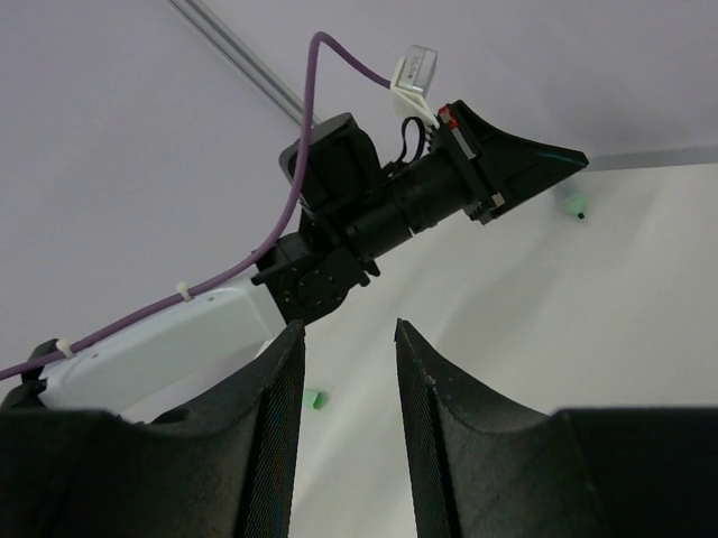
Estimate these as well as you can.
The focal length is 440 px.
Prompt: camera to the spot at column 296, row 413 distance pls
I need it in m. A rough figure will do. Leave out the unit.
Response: 0.12

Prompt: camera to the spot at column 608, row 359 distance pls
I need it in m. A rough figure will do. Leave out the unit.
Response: 0.34

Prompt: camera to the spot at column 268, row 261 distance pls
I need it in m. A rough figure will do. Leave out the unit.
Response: 0.37

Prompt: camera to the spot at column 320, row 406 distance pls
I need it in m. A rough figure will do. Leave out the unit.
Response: 0.56

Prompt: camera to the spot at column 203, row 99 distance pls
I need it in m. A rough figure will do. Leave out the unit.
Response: 0.72

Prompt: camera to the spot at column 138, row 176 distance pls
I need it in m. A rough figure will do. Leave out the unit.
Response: 0.69

